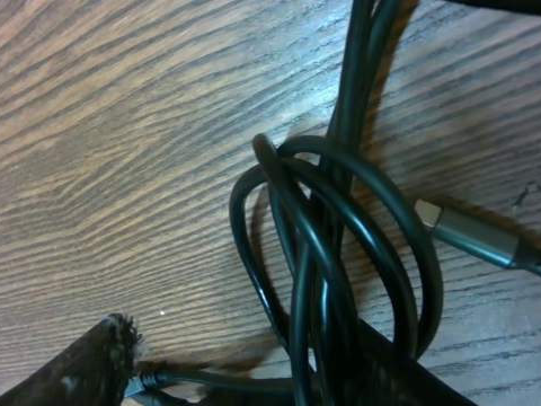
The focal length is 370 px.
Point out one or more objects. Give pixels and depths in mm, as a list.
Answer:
- silver plug (460, 231): 108 mm

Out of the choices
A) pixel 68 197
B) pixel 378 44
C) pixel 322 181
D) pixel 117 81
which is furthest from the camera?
pixel 68 197

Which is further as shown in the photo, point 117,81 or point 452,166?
point 117,81

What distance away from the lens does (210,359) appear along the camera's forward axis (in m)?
0.157

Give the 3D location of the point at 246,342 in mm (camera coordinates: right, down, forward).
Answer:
(-10, 57, 149)

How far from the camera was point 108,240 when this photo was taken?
6.24 inches

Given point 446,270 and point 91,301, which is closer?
point 446,270

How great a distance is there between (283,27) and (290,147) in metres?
0.044

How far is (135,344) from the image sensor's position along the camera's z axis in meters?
0.168

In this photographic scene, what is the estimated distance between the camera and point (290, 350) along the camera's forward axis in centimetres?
9.3

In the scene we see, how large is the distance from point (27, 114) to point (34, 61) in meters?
0.024

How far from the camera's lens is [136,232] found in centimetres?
15.3

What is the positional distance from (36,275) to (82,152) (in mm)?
76

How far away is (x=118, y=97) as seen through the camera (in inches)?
5.50

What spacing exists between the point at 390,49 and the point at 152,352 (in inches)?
6.16

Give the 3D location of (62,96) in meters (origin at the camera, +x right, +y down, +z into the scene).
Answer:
(-0.088, -0.045, 0.148)

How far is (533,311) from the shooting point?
115 millimetres

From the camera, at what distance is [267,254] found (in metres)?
0.137
